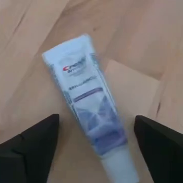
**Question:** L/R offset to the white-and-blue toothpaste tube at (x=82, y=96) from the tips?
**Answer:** 0.012 m left

